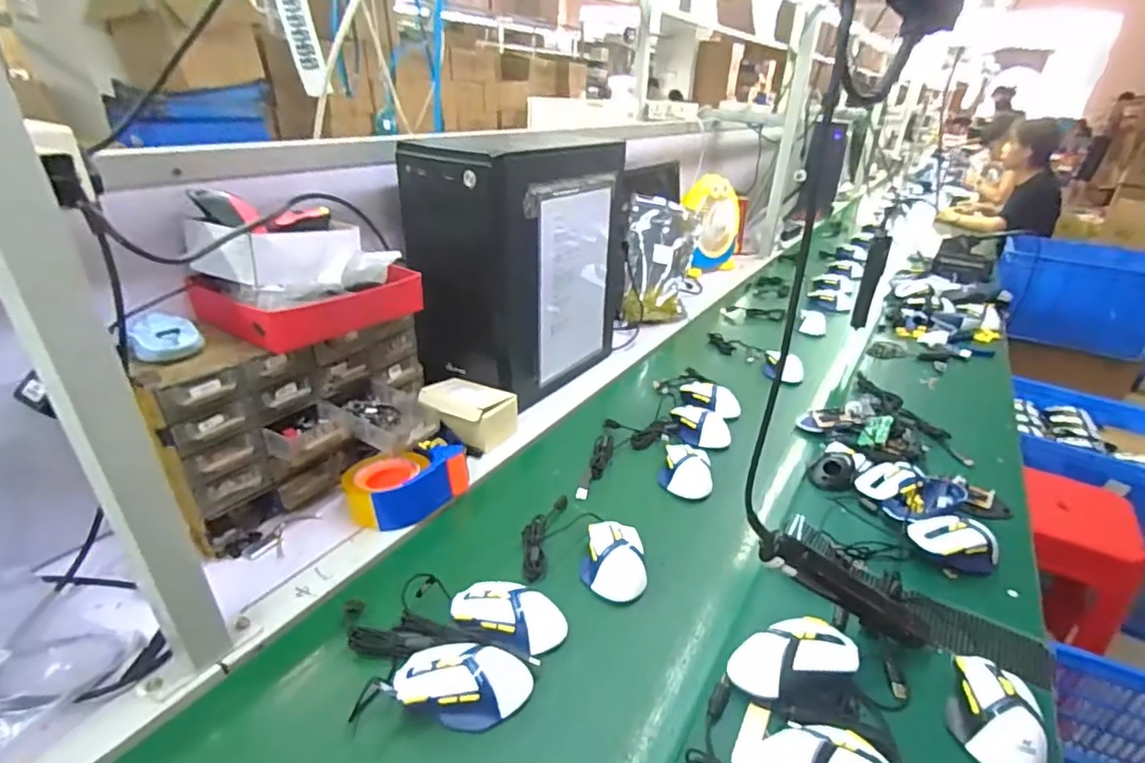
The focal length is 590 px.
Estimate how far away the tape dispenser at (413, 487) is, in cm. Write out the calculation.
Edge pixels: (345, 500), (469, 477)
Real size ≈ 16.5 cm
Size in the image = √((469 − 345)² + (500 − 477)²) = 126 px
Depth = focal length × real size / size in the image = 590 × 16.5 / 126 = 77.3 cm
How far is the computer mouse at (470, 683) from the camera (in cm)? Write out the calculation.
Edge pixels: (389, 688), (534, 688)
Real size ≈ 13.4 cm
Size in the image = 534 − 389 = 145 px
Depth = focal length × real size / size in the image = 590 × 13.4 / 145 = 54.5 cm
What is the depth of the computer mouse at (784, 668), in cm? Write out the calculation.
Edge pixels: (725, 669), (859, 668)
Real size ≈ 12.5 cm
Size in the image = √((859 − 725)² + (669 − 668)²) = 134 px
Depth = focal length × real size / size in the image = 590 × 12.5 / 134 = 55.0 cm
